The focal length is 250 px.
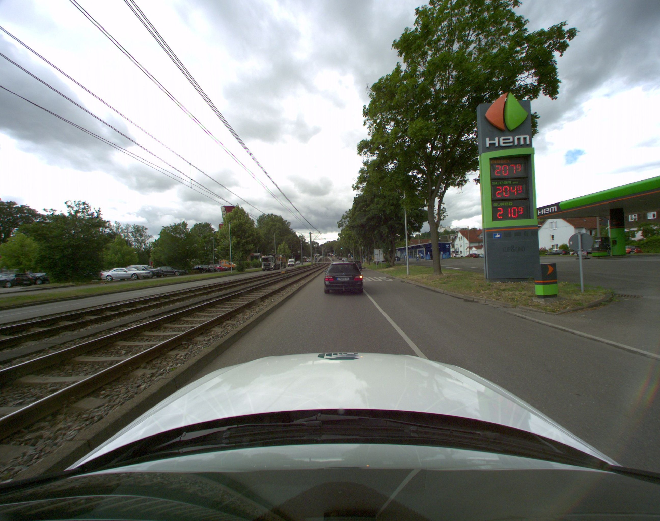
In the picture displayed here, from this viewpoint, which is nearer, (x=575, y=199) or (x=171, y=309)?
(x=171, y=309)

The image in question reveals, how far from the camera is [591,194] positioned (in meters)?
20.5

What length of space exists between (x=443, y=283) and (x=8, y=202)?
102930 mm

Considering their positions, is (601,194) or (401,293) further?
(601,194)

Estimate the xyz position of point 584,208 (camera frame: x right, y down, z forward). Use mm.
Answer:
(22214, -4478, 21975)

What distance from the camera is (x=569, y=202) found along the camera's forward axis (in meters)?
22.4

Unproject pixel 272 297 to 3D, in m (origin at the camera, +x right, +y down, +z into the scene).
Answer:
(-2.51, 1.52, 9.91)

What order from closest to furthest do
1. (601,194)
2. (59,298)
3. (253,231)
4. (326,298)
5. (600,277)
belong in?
(326,298), (600,277), (59,298), (601,194), (253,231)

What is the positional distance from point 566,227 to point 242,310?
7453 cm

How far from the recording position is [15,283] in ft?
83.8

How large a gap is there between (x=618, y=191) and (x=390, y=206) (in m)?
18.0

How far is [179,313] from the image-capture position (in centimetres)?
690

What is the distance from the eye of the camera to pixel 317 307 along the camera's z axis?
317 inches

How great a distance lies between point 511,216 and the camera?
10324 millimetres

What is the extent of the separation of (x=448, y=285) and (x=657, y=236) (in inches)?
2102

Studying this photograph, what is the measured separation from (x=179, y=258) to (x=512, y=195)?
40.5m

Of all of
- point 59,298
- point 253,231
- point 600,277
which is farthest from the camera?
point 253,231

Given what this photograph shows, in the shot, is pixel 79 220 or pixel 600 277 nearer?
pixel 600 277

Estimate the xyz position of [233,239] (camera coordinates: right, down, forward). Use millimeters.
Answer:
(-16848, -3265, 41328)

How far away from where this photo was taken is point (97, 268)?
73.8 feet

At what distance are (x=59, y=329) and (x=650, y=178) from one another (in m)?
30.5

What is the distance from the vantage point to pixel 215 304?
8.81 metres

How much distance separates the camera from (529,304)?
23.2 ft
